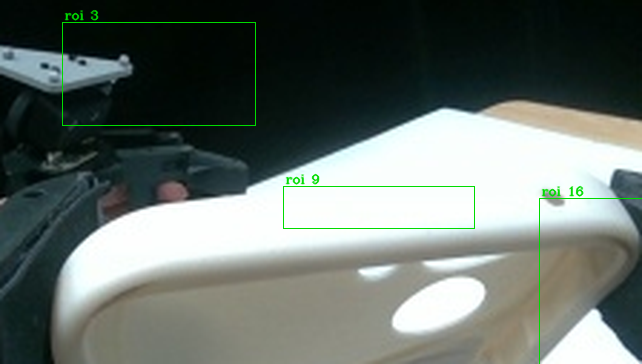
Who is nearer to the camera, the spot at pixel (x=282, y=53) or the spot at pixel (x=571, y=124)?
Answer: the spot at pixel (x=571, y=124)
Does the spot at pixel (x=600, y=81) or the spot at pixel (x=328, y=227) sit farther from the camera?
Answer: the spot at pixel (x=600, y=81)
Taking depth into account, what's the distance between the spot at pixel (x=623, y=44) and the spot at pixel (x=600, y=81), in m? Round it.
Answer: 0.1 meters
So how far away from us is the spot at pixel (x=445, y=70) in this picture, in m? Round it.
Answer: 1.6 meters
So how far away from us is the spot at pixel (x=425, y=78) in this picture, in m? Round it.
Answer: 1.6 meters
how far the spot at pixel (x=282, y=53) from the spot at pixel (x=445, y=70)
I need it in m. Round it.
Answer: 0.5 meters
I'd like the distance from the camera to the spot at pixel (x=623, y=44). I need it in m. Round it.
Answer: 1.5 meters
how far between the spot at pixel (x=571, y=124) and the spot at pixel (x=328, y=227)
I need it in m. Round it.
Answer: 0.6 meters
